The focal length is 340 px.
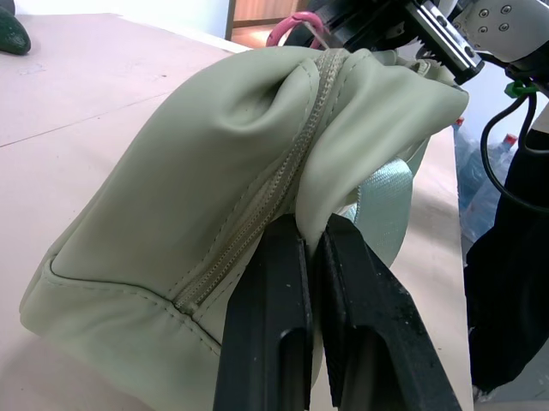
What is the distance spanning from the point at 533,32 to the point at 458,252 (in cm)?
17.7

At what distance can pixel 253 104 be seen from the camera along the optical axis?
8.7cm

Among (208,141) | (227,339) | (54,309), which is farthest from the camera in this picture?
(54,309)

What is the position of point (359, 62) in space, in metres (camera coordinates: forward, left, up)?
(0.093, -0.023, 0.040)

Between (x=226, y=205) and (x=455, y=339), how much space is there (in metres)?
0.203

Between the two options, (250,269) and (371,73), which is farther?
(371,73)

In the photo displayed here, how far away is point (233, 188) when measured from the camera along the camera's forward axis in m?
0.091

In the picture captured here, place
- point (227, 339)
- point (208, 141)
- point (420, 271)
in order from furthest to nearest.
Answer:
point (420, 271) → point (208, 141) → point (227, 339)

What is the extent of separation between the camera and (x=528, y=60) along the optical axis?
0.795 feet

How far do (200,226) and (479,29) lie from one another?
9.63 inches

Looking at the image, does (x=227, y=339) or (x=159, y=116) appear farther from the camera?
(x=159, y=116)

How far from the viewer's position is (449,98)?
0.330ft

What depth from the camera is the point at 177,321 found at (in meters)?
0.102

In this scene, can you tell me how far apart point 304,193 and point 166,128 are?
0.122 ft

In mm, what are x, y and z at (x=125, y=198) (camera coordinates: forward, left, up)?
(89, 40, 2)

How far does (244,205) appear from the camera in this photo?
3.68 inches

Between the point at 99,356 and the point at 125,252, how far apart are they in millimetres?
40

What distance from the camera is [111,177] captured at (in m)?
0.091

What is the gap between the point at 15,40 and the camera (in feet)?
1.397

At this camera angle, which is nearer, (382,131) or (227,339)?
(227,339)

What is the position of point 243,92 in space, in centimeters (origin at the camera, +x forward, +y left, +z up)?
(8.4, 0.8, 2.8)

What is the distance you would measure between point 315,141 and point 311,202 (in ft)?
0.056

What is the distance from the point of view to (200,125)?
3.13 inches
